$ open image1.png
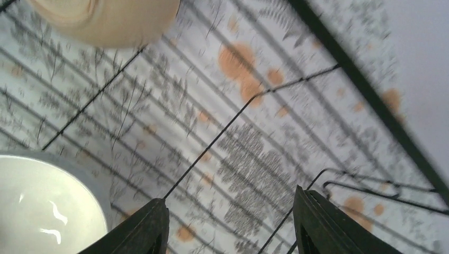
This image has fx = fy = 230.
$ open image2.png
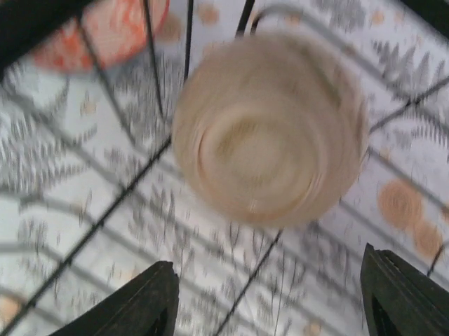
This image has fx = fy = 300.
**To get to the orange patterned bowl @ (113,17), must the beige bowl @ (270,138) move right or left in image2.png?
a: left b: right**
a

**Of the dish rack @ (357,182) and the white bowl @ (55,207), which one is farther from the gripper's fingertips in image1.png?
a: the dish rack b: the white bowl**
a

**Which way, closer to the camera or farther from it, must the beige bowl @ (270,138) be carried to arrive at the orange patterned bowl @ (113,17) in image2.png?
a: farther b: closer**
a

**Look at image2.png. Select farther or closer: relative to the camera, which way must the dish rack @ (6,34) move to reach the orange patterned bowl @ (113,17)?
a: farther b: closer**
a

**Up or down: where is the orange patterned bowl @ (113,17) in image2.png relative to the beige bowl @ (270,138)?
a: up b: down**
a

